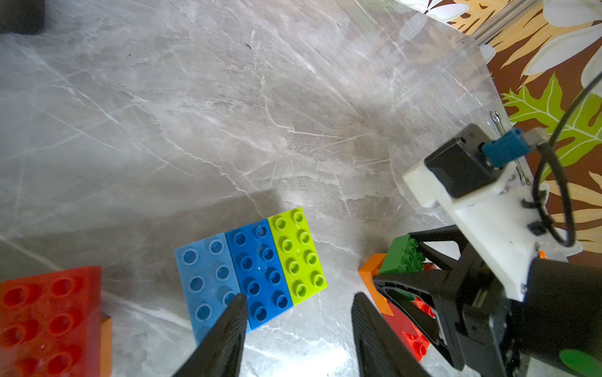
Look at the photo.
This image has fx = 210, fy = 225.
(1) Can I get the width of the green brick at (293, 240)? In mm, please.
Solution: Around 30 mm, I'd say.
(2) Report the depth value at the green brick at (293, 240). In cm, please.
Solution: Close to 16.6 cm.
